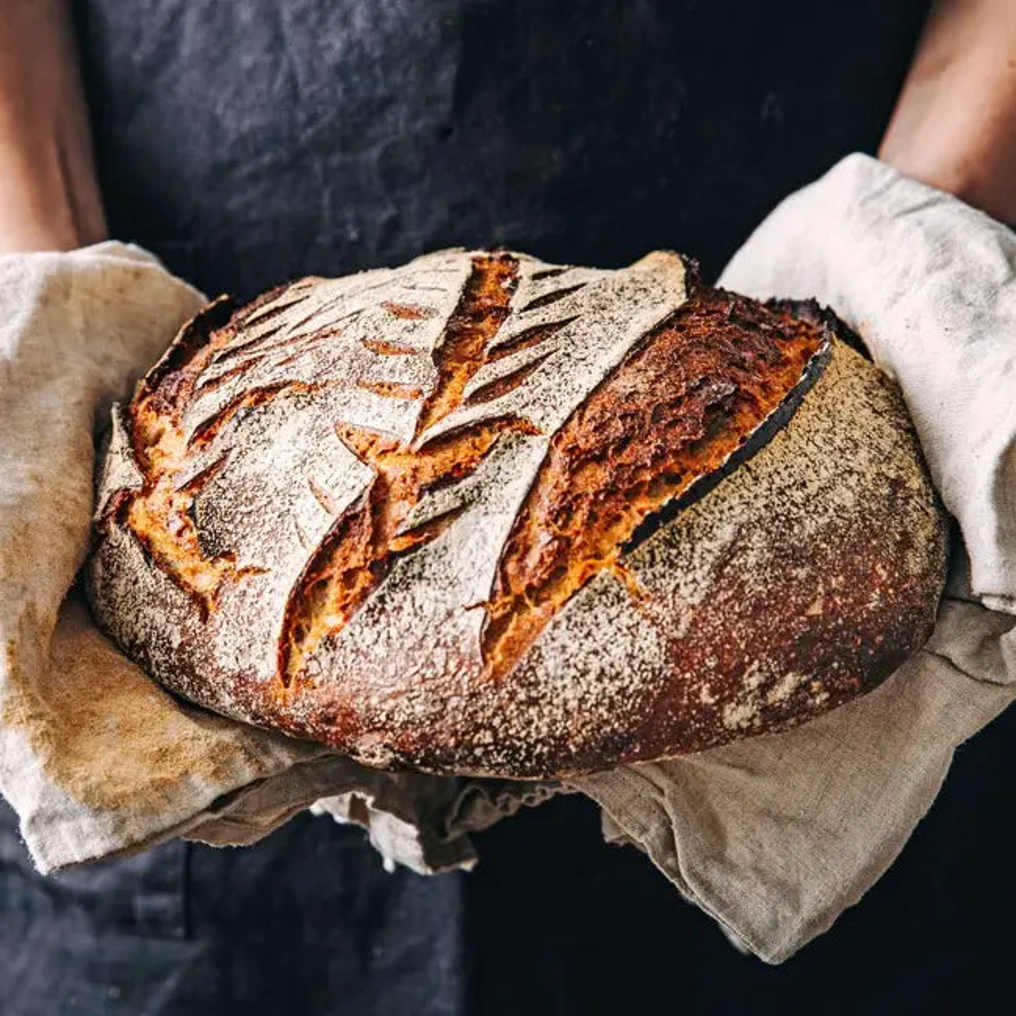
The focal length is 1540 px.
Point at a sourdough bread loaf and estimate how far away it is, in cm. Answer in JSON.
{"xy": [514, 514], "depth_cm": 48.0}
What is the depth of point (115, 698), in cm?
50.7
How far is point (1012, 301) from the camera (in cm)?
54.2
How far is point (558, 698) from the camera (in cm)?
47.1
